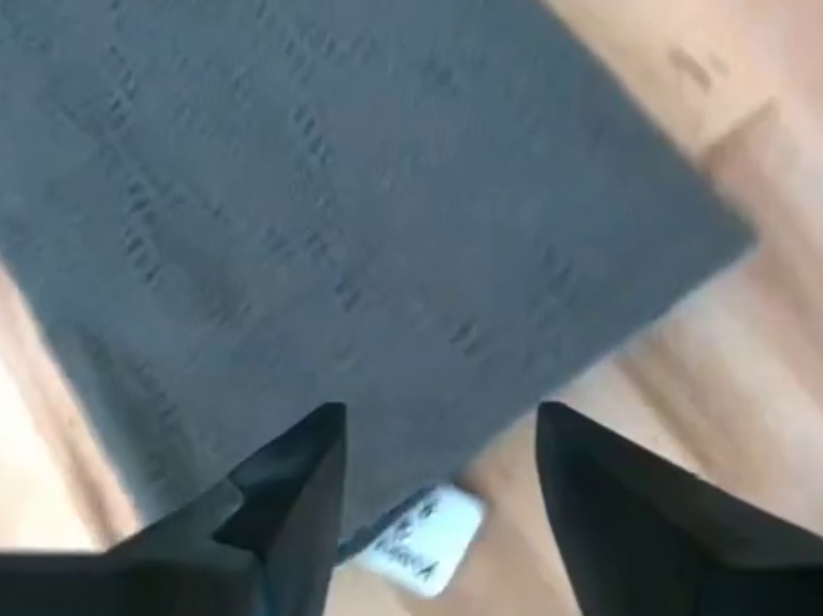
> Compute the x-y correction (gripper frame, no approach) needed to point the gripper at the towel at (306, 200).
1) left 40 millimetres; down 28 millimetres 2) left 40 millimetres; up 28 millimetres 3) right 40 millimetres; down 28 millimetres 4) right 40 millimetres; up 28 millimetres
2) left 40 millimetres; up 28 millimetres
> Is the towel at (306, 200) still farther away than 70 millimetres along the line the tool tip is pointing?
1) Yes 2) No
1) Yes
